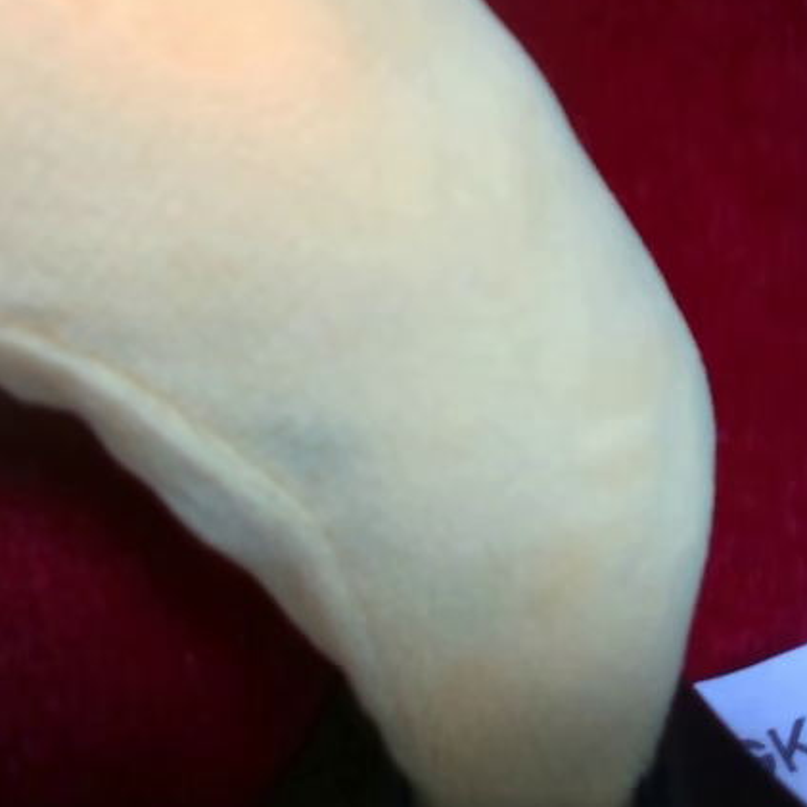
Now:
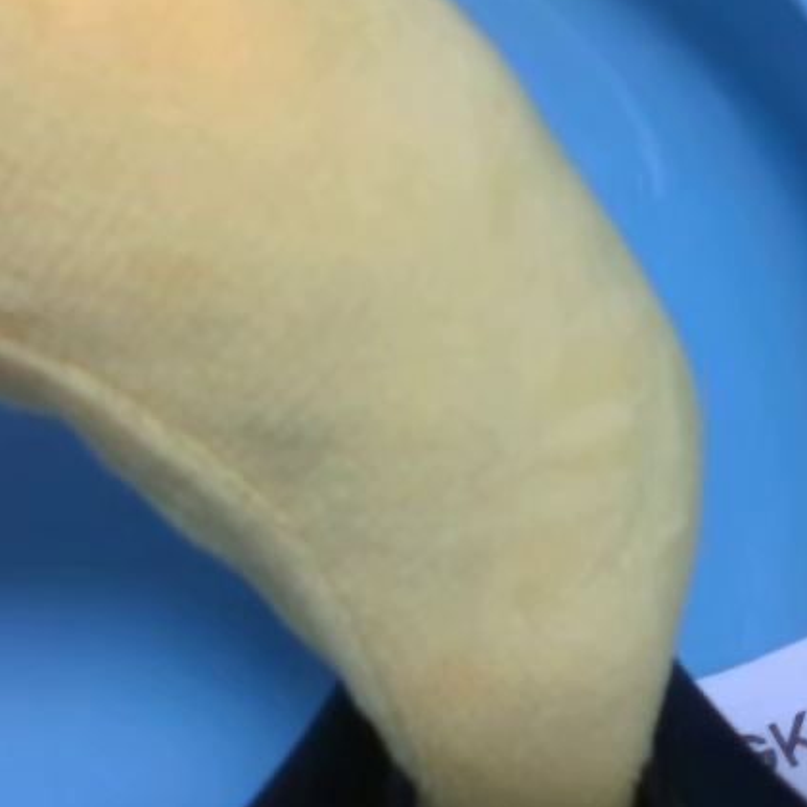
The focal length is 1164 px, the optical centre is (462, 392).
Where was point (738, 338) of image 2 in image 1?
out of view
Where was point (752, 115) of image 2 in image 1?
out of view
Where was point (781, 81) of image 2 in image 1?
out of view
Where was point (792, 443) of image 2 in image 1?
out of view
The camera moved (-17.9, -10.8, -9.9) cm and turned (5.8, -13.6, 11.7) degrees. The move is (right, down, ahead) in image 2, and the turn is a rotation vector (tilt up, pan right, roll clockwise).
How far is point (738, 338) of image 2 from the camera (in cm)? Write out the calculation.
In image 1: out of view, so can't triangulate
Estimated depth ≈ 17.8 cm
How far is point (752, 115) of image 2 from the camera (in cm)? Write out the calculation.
In image 1: out of view, so can't triangulate
Estimated depth ≈ 17.2 cm
